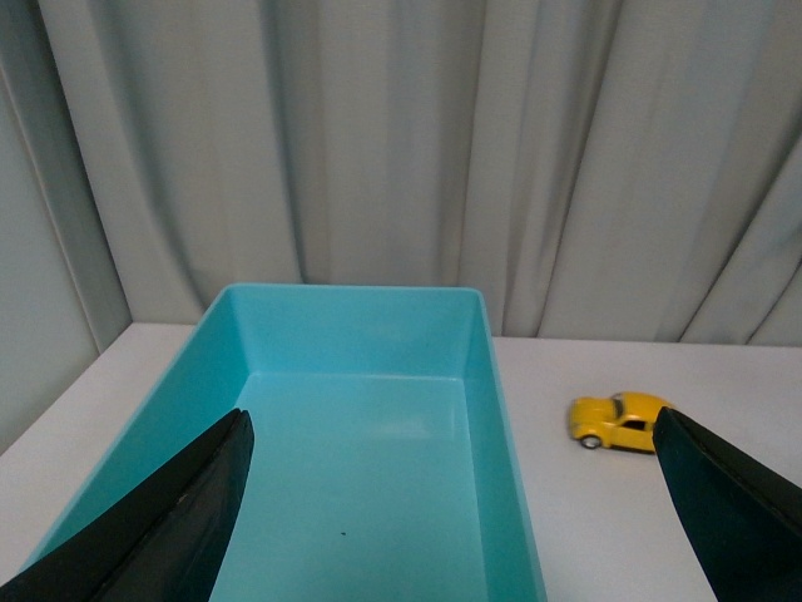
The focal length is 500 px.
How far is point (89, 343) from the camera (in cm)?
53.5
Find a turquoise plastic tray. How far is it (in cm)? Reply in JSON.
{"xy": [385, 494], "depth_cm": 38.8}
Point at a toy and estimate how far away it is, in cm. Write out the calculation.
Pixel: (619, 420)
Edges: (618, 447), (621, 392)
Apparent size = sqrt((621 - 618)**2 + (447 - 392)**2) = 55 px
Real size ~ 4.8 cm
Distance from the camera = focal length * real size / apparent size = 500 * 4.8 / 55 = 43.6 cm
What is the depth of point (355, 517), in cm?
37.1
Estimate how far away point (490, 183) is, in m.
0.470
